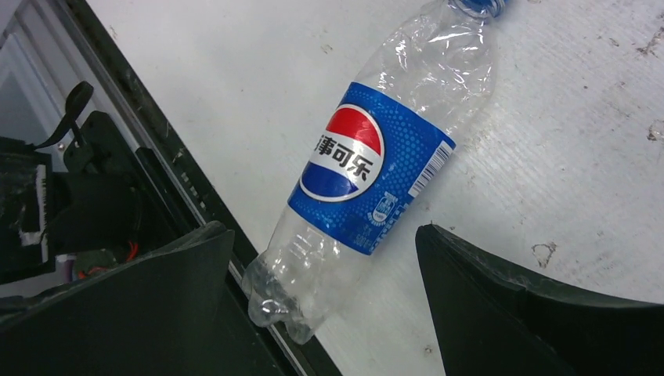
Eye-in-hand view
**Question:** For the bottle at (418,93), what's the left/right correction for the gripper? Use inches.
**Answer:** Measured sideways from the fingers, the position of the bottle is 2.1 inches to the right.

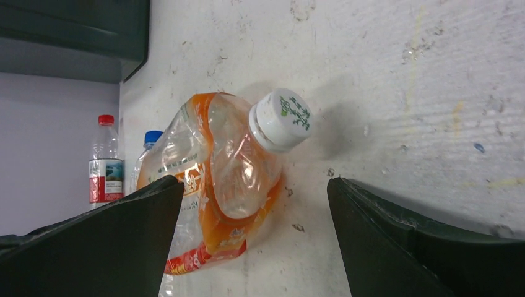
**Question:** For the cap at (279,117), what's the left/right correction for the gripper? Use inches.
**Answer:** Measured sideways from the fingers, the position of the cap at (279,117) is 0.5 inches to the right.

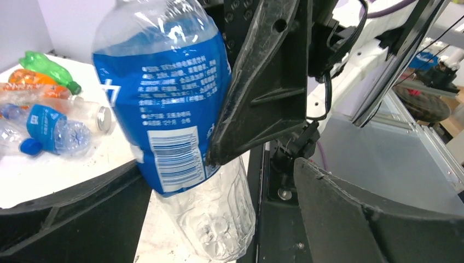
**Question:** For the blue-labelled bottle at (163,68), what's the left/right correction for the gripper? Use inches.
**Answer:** Measured sideways from the fingers, the position of the blue-labelled bottle at (163,68) is 0.8 inches to the left.

